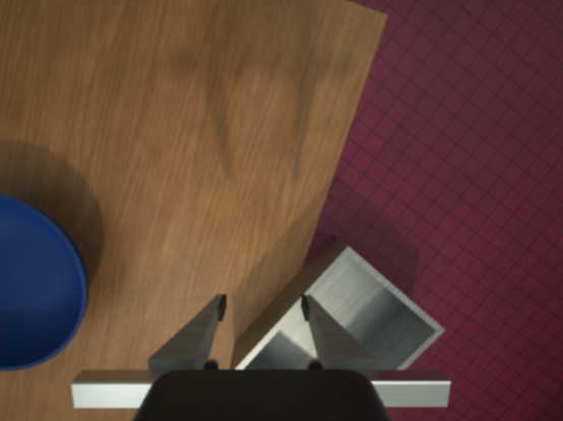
1. Compute the norm of the vector from the tray at (348, 305) to the bowl at (8, 282). Roughly is fine.
28 cm
2. Say whether the tray at (348, 305) is located less than 10 cm from the camera that shot this. Reply YES or NO.
NO
3. Compute the depth of the bowl at (8, 282) in camera coordinates. Roughly is fine.
18 cm
4. quick q: the surface at (457, 56) under 10 cm from the cam? Reply YES or NO.
NO
5. Estimate the real-world distance between the surface at (503, 174) and the surface at (457, 56). Roughly is fine.
10 cm
6. What's the camera's distance to the surface at (537, 364)? Roughly is fine.
22 cm
7. which one closer to camera, the surface at (503, 174) or the surface at (46, 359)?
the surface at (46, 359)
